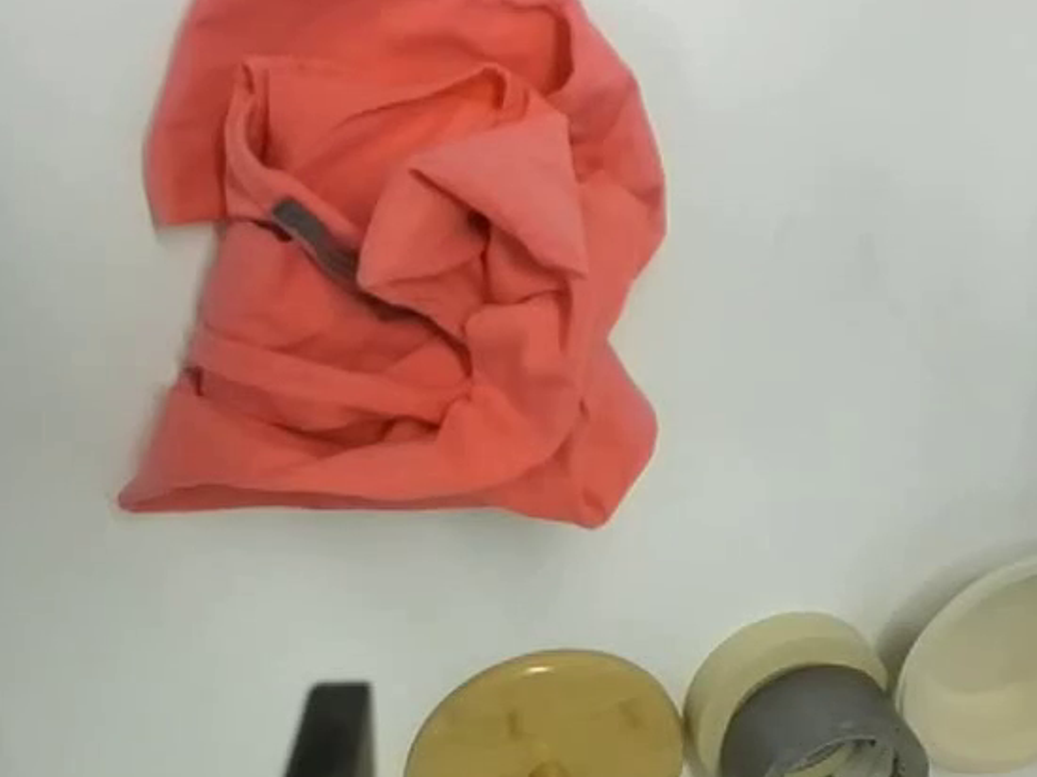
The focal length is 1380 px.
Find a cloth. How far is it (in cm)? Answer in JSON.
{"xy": [404, 134], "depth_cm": 55.2}
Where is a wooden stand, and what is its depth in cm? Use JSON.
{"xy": [547, 757], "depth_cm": 77.6}
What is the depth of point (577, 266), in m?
0.52
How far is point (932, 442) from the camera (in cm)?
73.2
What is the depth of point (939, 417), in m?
0.72
